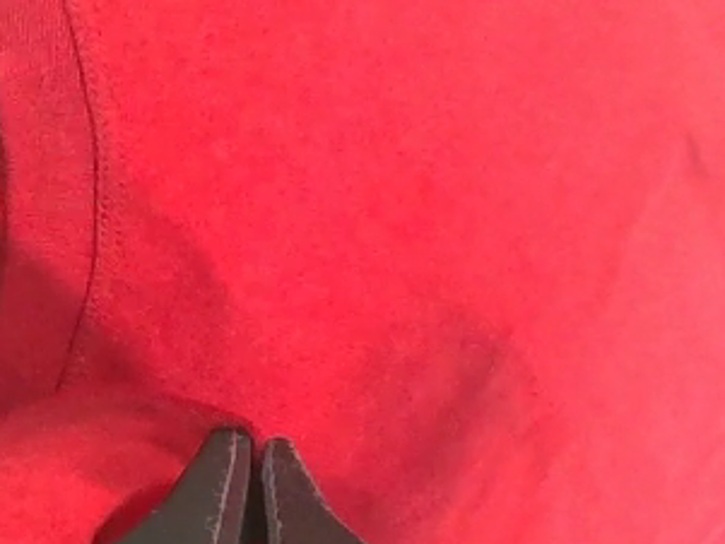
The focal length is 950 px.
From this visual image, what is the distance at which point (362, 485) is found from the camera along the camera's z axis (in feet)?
0.896

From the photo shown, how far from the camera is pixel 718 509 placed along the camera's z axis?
0.446m

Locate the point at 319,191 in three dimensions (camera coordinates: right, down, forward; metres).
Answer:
(-0.010, -0.018, 0.220)

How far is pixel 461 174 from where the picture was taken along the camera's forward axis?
9.77 inches

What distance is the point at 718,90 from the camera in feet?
0.998

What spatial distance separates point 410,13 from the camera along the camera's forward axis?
0.218 meters

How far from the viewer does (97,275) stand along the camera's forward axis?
0.620 feet

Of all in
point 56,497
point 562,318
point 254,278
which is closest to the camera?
point 56,497

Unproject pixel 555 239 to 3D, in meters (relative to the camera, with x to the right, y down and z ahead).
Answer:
(0.055, -0.009, 0.284)

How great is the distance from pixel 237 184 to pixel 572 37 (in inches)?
4.08

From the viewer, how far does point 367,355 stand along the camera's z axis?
0.253 meters

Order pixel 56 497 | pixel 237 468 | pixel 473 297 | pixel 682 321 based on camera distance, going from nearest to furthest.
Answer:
pixel 237 468, pixel 56 497, pixel 473 297, pixel 682 321

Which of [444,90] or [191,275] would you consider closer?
[191,275]

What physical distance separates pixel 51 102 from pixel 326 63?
62 millimetres

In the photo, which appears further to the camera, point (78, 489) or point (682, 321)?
point (682, 321)

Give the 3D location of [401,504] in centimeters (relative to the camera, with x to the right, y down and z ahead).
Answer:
(1.2, 7.2, 28.9)

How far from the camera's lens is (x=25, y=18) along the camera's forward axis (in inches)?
6.37

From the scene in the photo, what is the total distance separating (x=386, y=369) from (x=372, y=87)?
80mm

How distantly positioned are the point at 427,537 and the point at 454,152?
13.2cm

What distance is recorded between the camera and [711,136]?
313 millimetres

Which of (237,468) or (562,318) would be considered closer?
(237,468)

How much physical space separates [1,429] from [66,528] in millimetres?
26

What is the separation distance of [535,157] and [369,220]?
5.7 cm
